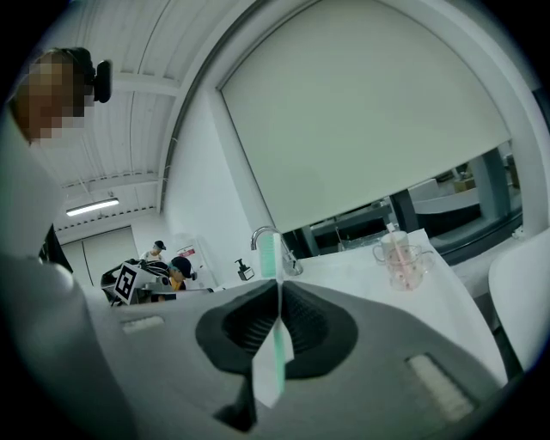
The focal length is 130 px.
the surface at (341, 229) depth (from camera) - 1164 mm
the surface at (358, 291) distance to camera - 293 mm
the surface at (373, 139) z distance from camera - 451 mm
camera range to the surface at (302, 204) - 741 mm
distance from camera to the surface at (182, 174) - 1438 mm
